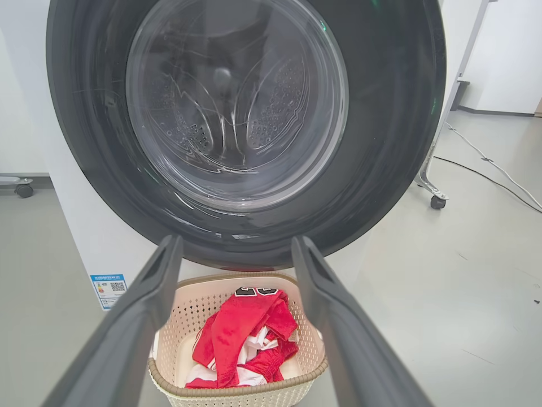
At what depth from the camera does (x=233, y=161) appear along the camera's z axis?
47.8cm

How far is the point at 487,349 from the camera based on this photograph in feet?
2.041

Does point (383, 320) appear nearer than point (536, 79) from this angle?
Yes

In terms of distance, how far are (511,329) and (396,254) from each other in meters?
0.304

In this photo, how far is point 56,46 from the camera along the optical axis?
0.299 meters

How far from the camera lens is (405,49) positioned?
299 millimetres

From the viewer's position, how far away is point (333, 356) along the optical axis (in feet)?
0.236

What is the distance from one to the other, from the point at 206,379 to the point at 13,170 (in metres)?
1.102

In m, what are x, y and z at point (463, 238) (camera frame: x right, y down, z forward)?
(0.643, 0.119, 0.988)

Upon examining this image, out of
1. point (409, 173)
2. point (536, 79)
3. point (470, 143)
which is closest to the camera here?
point (409, 173)

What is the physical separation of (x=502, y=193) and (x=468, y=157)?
1.602 ft

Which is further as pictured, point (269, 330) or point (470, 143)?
point (470, 143)

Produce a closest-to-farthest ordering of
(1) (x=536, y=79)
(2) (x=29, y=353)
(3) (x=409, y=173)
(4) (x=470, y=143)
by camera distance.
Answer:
(3) (x=409, y=173) → (2) (x=29, y=353) → (4) (x=470, y=143) → (1) (x=536, y=79)

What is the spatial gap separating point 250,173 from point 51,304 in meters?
0.570

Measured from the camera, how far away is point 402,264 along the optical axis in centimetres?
84.6

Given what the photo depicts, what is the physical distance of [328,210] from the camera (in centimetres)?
42.1

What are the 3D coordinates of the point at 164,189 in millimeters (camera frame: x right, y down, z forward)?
(-172, -22, 438)

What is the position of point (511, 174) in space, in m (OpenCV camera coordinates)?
(1.272, -0.152, 1.556)

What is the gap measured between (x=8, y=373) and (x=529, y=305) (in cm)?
118.6

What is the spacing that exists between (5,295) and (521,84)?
13.532ft

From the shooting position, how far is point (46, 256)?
0.726 metres

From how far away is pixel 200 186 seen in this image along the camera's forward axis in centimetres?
46.8

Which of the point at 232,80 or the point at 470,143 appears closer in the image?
the point at 232,80
